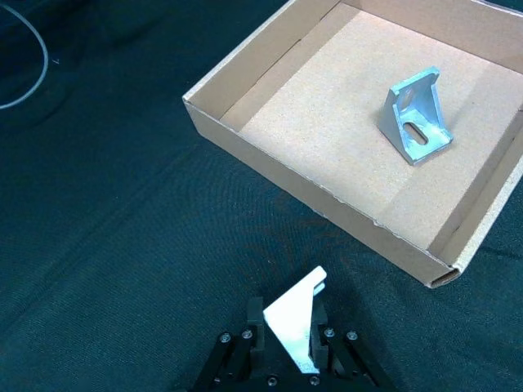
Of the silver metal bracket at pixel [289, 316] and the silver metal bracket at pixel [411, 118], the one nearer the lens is the silver metal bracket at pixel [289, 316].
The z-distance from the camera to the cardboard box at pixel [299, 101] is 262 millimeters.
